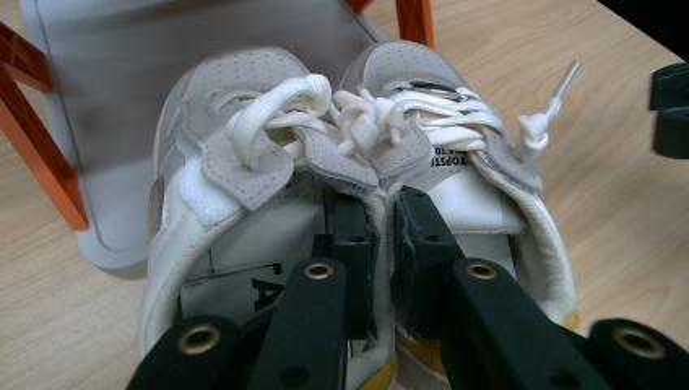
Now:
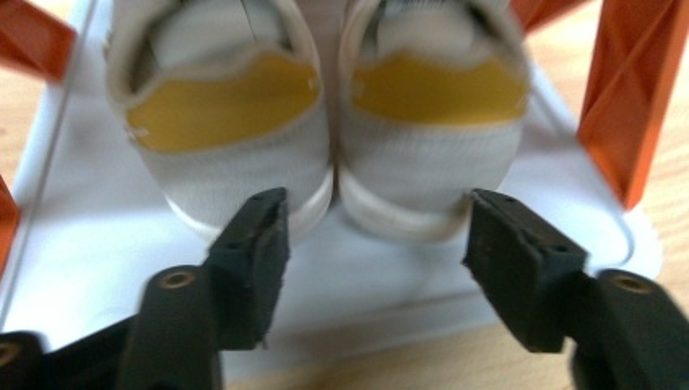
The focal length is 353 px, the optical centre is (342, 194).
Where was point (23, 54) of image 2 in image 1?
[30, 72]
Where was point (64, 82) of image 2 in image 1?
[54, 89]
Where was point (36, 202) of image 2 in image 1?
[79, 165]
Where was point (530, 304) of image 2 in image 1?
on the gripper
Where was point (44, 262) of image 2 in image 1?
[104, 195]
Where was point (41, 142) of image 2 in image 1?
[60, 130]
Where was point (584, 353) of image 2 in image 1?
on the gripper
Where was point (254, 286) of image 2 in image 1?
on the gripper
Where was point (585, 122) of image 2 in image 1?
hidden
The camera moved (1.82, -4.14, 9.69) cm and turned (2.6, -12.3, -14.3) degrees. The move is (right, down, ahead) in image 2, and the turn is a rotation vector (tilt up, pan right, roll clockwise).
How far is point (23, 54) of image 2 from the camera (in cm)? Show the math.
Same point in image 1: (30, 72)
Lens distortion: small
Without the rotation = (30, 72) rotated by (-2.6, 12.3, 14.3) degrees = (178, 51)
Shift in x = 178 - 23 = 155 px
Pixels from centre = 178 - 342 = -164 px
Depth = (focal length * move right - pixels from centre * move ahead) / shift = (353 * 1.82 - (-164) * 9.69) / 155 = (642.46 - (-1589.16)) / 155 = 2231.62 / 155 = 14.4 cm
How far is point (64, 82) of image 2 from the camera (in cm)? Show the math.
Same point in image 1: (54, 89)
Lens distortion: small
Without the rotation = (54, 89) rotated by (-2.6, 12.3, 14.3) degrees = (192, 68)
Shift in x = 192 - 64 = 128 px
Pixels from centre = 192 - 342 = -150 px
Depth = (focal length * move right - pixels from centre * move ahead) / shift = (353 * 1.82 - (-150) * 9.69) / 128 = (642.46 - (-1453.5)) / 128 = 2095.96 / 128 = 16.4 cm
